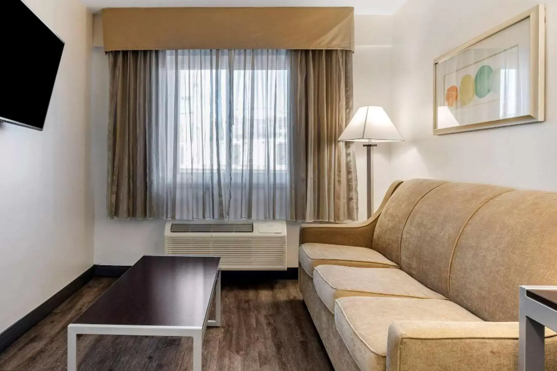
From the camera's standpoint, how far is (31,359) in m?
2.15

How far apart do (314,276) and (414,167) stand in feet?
5.00

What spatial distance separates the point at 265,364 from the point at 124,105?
2524 mm

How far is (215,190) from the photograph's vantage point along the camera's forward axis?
3.72 m

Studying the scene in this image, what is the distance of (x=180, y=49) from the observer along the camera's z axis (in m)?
3.58

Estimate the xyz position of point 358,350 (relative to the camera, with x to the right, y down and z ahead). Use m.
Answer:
(0.27, 0.58, 1.53)

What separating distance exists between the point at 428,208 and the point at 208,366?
157 centimetres

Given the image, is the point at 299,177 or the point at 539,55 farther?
the point at 299,177

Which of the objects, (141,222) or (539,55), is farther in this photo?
(141,222)

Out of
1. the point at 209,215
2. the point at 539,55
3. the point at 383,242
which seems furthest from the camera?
the point at 209,215

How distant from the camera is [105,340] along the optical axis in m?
2.43

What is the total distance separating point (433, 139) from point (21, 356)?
3012 mm

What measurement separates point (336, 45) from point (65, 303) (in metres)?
3.11

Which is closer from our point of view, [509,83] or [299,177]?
[509,83]

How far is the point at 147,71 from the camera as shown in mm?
3602

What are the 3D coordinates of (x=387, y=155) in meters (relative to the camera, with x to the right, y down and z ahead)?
(0.99, -0.29, 4.03)

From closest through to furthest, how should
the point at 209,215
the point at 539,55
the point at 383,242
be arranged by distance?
the point at 539,55, the point at 383,242, the point at 209,215

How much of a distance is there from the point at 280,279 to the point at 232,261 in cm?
53

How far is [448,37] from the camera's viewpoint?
9.58 feet

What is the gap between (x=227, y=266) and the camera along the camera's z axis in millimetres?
3624

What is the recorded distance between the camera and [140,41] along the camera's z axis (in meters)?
3.53

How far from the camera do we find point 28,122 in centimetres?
230

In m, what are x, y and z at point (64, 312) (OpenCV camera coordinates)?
(-1.54, 0.91, 2.85)
